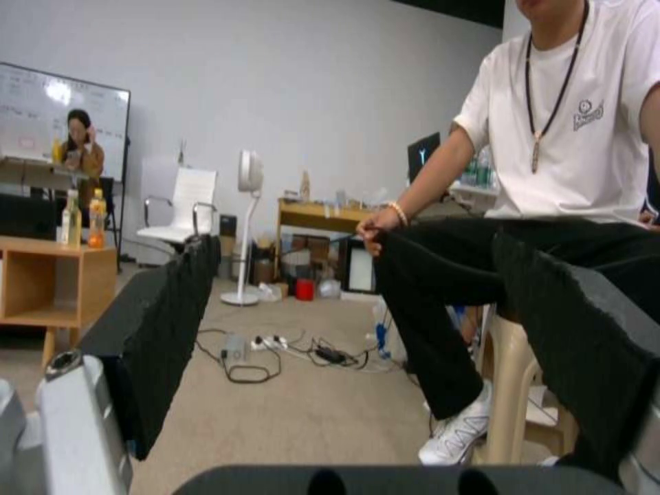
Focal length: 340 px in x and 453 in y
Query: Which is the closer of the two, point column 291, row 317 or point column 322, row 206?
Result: Point column 291, row 317 is nearer.
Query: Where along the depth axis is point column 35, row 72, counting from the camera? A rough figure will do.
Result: Looks like 3.9 m.
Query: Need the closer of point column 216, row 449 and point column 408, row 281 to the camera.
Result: Should be point column 408, row 281.
